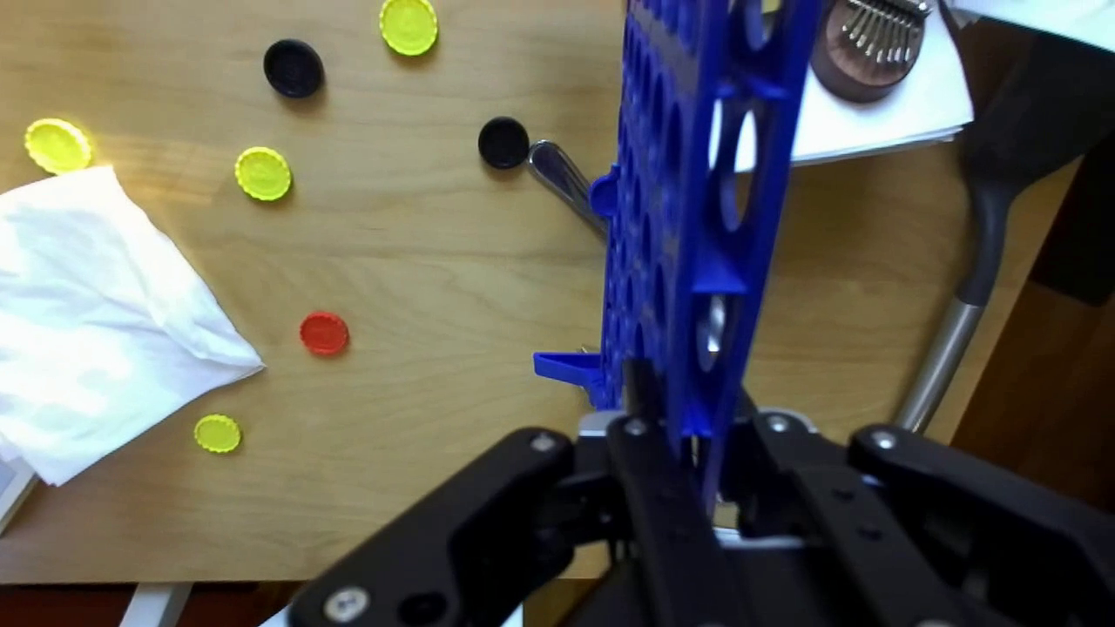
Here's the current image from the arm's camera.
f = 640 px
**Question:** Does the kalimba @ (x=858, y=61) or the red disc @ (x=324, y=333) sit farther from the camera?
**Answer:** The red disc

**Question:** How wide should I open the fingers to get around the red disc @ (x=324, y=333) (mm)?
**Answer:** Around 35 millimeters

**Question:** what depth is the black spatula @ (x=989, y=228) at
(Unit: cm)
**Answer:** Around 42.9 centimeters

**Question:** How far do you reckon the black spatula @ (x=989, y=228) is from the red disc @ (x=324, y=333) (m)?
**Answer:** Around 0.457 meters

